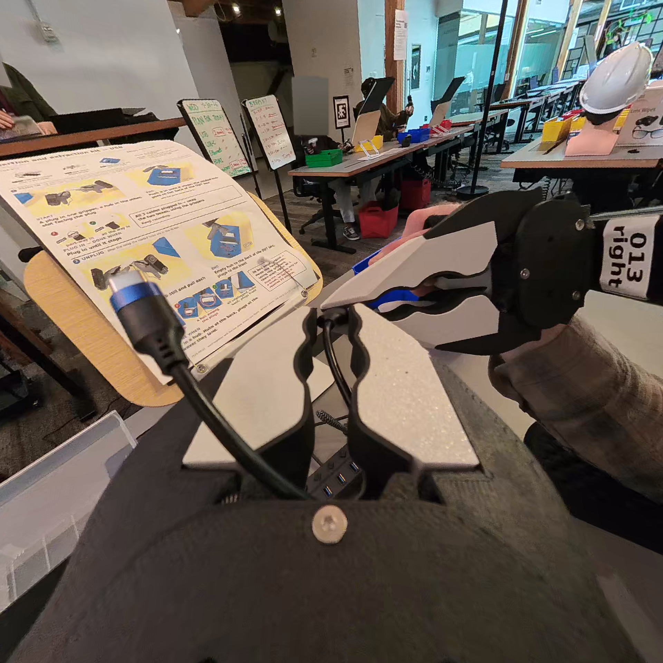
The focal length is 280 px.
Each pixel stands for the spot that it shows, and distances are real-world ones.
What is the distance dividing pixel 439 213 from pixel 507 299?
0.069m

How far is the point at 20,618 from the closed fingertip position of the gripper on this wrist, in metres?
0.446

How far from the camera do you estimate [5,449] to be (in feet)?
4.716

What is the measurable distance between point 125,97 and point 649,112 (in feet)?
15.321

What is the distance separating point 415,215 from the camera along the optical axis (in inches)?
7.30

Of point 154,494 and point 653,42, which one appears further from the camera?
point 653,42

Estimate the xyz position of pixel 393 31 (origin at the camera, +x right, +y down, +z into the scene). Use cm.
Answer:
(75.4, -366.8, 340.2)

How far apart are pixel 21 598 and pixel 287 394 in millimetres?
421

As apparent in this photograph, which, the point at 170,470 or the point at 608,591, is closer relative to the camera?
the point at 170,470

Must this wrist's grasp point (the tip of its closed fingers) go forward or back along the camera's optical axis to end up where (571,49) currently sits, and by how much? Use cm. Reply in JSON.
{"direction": "forward", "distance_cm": 483.4}

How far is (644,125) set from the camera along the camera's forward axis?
1.315m

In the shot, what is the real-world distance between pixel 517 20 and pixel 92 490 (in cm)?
823.4

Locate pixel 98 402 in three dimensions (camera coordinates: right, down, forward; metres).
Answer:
(-1.341, 0.409, 1.604)

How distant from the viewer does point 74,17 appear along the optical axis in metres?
2.817

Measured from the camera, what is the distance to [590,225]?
15.8 centimetres

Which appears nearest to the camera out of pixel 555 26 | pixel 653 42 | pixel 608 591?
pixel 608 591

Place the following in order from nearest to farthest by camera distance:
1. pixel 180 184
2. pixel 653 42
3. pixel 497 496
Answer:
1. pixel 497 496
2. pixel 180 184
3. pixel 653 42

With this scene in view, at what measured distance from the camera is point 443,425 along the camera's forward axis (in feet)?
0.232

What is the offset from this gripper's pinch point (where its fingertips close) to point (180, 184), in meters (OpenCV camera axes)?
(-0.241, -0.222, 0.299)

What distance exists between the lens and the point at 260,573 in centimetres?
4.3

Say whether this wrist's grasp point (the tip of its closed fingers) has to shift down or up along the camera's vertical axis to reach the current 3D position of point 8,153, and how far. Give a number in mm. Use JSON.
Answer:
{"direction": "up", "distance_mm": 602}

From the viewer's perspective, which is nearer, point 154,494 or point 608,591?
point 154,494

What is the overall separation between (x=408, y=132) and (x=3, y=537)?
3.798m

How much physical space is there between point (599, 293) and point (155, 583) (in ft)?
2.769

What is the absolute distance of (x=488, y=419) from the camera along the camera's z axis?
0.072m

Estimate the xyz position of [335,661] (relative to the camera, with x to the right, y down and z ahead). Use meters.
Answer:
(0.001, 0.043, 0.036)

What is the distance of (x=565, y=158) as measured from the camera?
1347 millimetres
